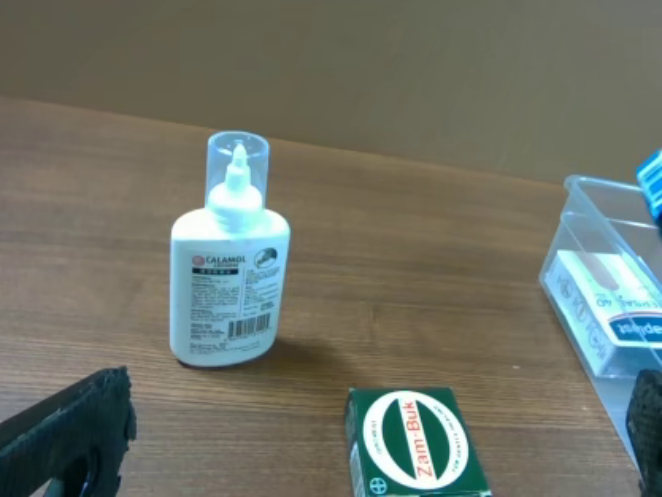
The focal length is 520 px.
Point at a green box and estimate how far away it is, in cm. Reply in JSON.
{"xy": [418, 443], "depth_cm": 26.2}
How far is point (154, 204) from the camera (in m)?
0.444
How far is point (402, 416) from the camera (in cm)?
27.4
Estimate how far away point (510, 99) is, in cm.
61.5
